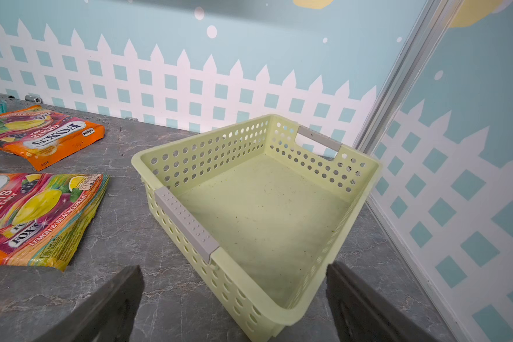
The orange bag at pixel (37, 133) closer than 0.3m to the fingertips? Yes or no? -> No.
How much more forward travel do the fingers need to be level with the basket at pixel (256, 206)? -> 0.182m.
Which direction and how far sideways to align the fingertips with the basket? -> 0.033m right.
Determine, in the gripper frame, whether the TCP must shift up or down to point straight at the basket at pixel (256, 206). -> Down.
